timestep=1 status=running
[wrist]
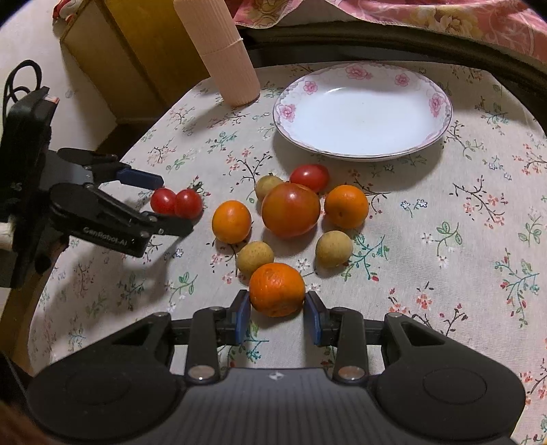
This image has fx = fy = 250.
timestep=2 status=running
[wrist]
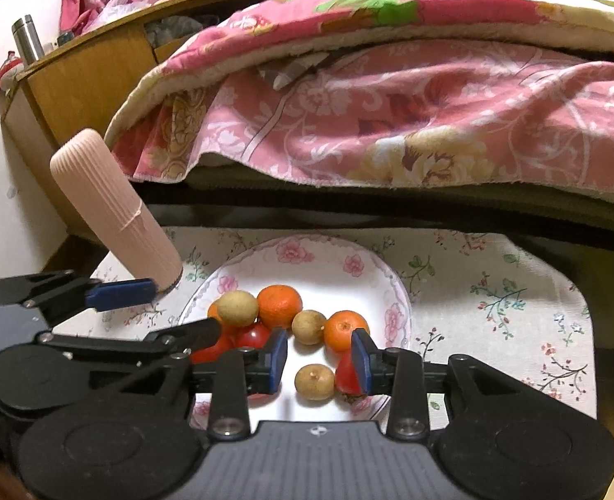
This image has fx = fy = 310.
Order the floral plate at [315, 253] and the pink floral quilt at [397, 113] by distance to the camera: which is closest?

The pink floral quilt

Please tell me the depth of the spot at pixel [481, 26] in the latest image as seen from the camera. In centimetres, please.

Approximately 14.7 cm

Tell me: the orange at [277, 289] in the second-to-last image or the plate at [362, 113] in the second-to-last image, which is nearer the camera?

The orange

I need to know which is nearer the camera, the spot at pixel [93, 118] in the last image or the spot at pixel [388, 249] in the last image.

The spot at pixel [388, 249] in the last image

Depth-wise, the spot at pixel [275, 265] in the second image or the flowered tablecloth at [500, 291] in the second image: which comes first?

The flowered tablecloth at [500, 291] in the second image

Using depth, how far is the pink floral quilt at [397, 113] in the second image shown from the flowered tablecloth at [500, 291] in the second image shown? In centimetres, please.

Approximately 15.3 cm

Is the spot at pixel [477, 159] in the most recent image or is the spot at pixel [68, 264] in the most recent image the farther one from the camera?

The spot at pixel [68, 264] in the most recent image

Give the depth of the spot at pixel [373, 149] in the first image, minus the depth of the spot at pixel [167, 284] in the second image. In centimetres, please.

-10.1 cm

